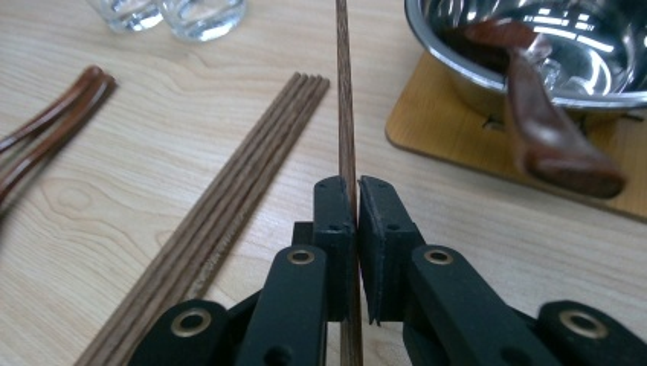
The distance between the camera and the spot at pixel x=269, y=215 comes out to 16.4 cm.
Measured from the camera, the spot at pixel x=191, y=182 is 18.3 cm away.
The distance between the camera and the spot at pixel x=22, y=218 comes out to 19.0 cm.
